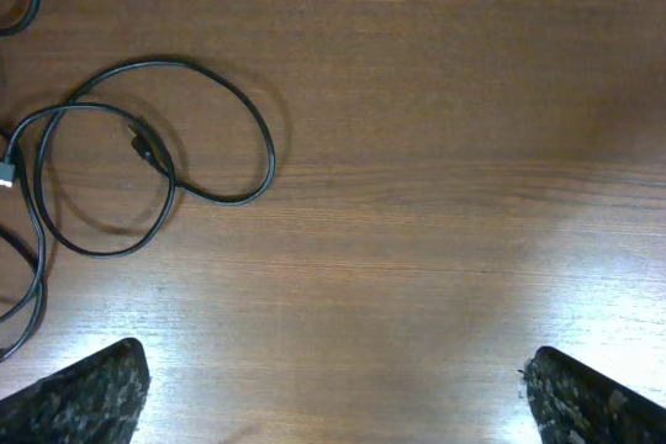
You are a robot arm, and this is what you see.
Projected onto the approach axis, the distance from the fingertips to the small plug seen at 4,167 comes to 273 mm.
The arm's lateral step to align the jaws with the small plug seen at 4,167 is 309 mm left.
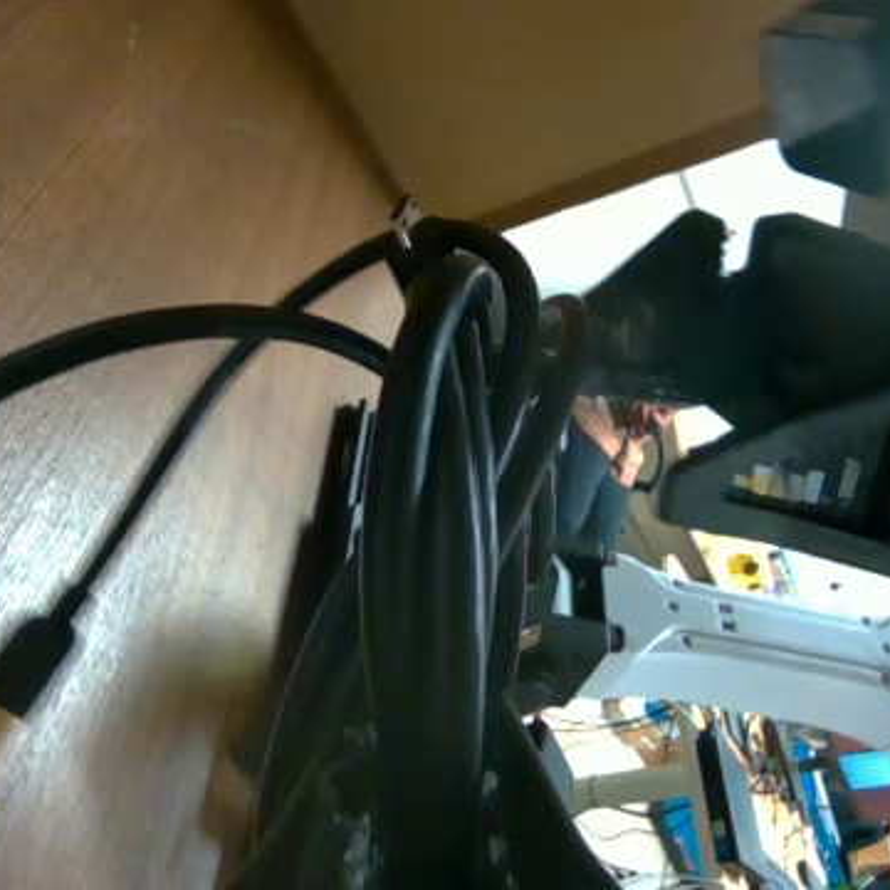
Projected onto the approach axis, the distance from the fingertips to the plug seen at 16,678 comes to 161 mm.
The arm's lateral step to align the jaws with the plug seen at 16,678 is 161 mm left.
